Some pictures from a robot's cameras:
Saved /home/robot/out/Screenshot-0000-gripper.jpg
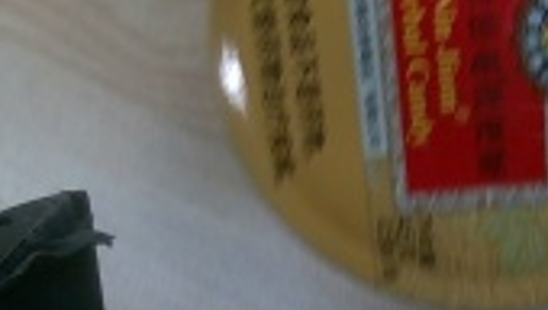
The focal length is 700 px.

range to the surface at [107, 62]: 12 centimetres
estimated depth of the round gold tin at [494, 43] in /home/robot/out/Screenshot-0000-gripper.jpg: 8 centimetres
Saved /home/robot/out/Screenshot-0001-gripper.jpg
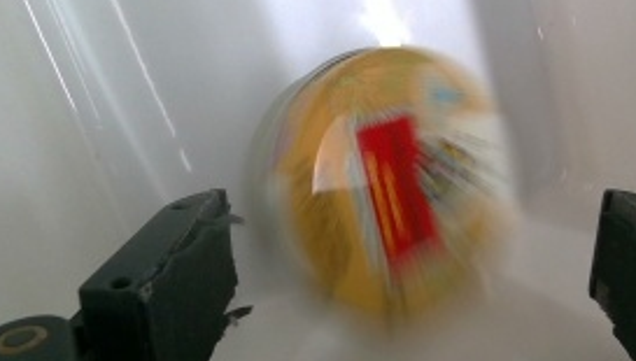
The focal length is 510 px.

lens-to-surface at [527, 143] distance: 17 centimetres
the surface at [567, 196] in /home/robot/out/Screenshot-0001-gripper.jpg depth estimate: 17 centimetres
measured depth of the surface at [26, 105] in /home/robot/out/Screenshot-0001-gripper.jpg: 16 centimetres
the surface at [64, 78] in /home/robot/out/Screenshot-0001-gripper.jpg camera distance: 16 centimetres
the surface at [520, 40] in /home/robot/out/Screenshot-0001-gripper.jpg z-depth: 16 centimetres
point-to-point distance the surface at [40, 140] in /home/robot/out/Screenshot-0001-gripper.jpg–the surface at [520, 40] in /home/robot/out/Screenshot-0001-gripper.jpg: 15 centimetres
